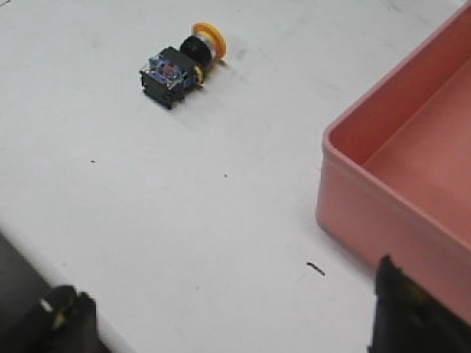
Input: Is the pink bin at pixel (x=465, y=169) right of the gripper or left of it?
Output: I'm going with right.
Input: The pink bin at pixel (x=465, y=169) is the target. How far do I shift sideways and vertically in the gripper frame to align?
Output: Go 191mm to the right and 101mm down.
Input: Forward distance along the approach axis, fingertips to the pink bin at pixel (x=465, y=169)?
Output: It's 346mm.
